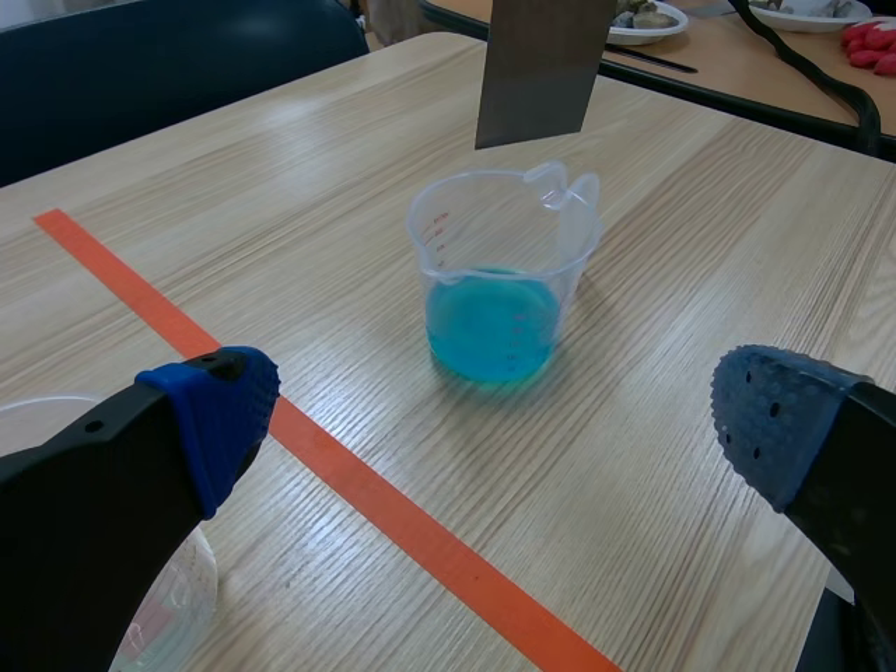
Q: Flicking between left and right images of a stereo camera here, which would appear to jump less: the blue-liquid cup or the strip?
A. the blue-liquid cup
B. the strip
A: A
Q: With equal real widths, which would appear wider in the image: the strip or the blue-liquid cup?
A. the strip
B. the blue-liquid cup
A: A
